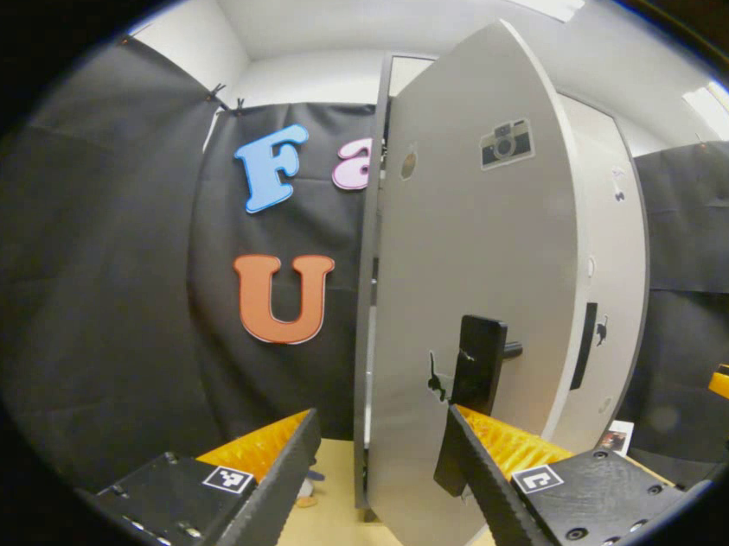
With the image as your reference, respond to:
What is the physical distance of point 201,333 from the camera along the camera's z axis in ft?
2.555

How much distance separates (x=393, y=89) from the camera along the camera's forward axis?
35.8 cm

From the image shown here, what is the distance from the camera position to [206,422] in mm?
686

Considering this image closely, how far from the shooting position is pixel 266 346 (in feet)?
2.624

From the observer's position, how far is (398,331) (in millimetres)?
287

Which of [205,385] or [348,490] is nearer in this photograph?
[348,490]

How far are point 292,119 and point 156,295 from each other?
2.733ft

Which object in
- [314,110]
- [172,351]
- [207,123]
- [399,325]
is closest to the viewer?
[399,325]

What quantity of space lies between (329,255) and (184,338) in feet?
1.798

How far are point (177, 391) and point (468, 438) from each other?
874 mm

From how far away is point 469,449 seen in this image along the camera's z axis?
3.47 inches

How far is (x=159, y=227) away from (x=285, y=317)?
0.505 m

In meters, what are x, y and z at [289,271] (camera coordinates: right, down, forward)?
(-0.229, -0.006, 0.820)

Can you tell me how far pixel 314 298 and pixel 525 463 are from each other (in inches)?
30.48

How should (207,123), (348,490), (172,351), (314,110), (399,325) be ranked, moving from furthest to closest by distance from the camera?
(314,110) > (207,123) > (172,351) > (348,490) > (399,325)

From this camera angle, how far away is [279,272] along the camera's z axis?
81.7 cm

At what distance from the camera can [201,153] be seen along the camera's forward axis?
776 millimetres

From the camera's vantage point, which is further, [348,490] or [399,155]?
[348,490]

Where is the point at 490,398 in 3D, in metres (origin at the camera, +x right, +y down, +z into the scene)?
(0.064, 0.073, 0.118)

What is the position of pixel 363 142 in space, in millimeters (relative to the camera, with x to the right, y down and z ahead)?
(-13, -522, 879)

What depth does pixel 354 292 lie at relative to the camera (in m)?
0.821

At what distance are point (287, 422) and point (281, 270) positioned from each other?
0.742 m

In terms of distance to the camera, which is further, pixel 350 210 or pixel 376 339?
pixel 350 210
